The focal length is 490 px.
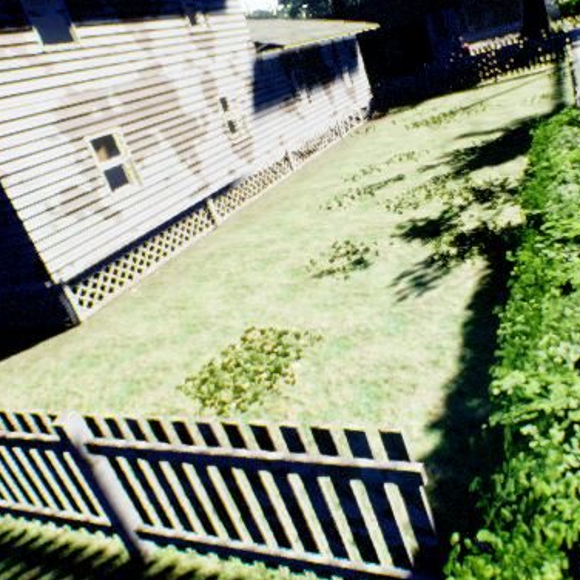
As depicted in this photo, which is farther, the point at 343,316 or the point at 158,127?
the point at 158,127

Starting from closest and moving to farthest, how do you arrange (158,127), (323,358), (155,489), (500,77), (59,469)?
(155,489), (59,469), (323,358), (158,127), (500,77)

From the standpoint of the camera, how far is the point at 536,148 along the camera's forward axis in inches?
241

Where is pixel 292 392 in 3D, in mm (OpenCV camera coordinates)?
(78, 1254, 6621)

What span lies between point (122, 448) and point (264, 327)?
413cm

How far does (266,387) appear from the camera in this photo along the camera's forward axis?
692 cm

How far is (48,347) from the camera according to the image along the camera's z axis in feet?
36.1

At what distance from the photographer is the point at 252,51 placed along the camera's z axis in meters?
16.8

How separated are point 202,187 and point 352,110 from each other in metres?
12.2

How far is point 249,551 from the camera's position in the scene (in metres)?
4.42

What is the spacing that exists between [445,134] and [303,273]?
395 inches

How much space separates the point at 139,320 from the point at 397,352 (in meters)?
6.02

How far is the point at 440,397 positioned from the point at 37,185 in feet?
30.1

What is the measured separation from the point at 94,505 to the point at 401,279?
5090mm

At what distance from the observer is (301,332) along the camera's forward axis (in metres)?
7.85

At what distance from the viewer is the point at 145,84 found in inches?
512

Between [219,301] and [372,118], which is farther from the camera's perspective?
[372,118]

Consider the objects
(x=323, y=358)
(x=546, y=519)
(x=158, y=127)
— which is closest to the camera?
(x=546, y=519)

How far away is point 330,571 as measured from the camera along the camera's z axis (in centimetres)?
403

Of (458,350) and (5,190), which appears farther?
(5,190)

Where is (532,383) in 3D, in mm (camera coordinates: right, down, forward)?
(1439, 547, 2851)

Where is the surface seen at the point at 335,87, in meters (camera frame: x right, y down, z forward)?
(2.13, -9.58, 22.08)

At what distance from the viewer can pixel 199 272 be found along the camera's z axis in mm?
12060
